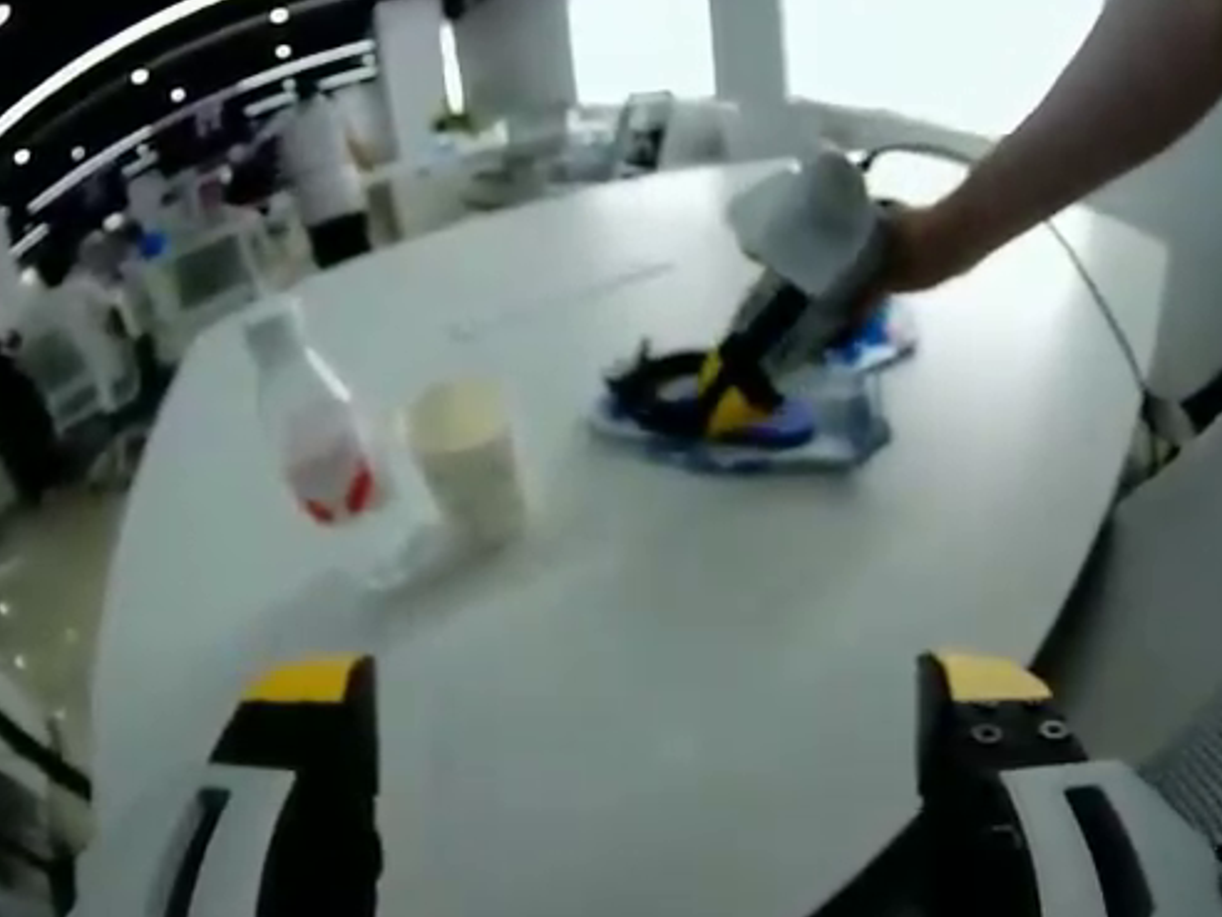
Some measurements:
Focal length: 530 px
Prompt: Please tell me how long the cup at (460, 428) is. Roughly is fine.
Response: roughly 10 centimeters

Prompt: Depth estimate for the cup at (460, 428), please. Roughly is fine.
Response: roughly 30 centimeters

